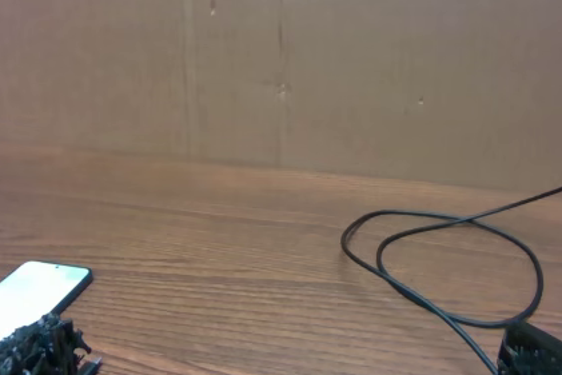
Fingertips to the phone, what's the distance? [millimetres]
368 millimetres

